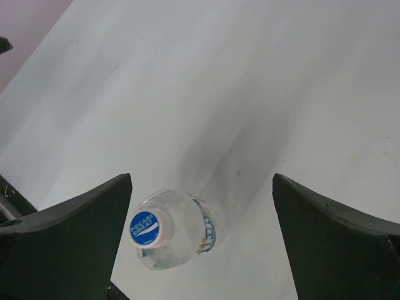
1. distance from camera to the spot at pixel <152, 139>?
431 millimetres.
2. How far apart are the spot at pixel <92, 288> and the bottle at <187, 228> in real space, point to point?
119 millimetres.
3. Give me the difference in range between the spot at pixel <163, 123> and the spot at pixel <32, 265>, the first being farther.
370 millimetres.
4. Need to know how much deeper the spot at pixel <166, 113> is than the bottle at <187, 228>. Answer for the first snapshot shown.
225 millimetres.
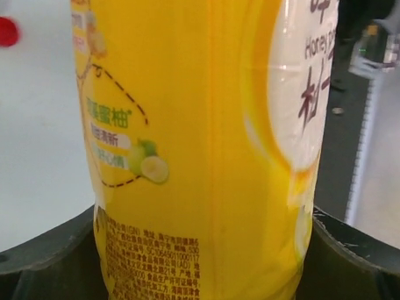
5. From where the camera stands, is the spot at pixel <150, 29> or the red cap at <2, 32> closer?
The spot at pixel <150, 29>.
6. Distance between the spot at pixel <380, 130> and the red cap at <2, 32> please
470 millimetres.
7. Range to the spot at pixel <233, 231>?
74 millimetres.
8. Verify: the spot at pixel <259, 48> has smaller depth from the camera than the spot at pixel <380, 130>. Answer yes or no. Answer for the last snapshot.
Yes.
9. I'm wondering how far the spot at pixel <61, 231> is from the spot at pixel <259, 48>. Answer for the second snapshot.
71 millimetres.
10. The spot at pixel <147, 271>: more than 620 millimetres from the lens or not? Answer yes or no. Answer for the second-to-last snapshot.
No.
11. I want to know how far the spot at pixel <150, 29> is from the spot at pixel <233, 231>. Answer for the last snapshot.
44 millimetres.
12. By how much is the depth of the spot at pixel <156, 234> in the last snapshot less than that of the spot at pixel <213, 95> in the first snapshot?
349 millimetres.
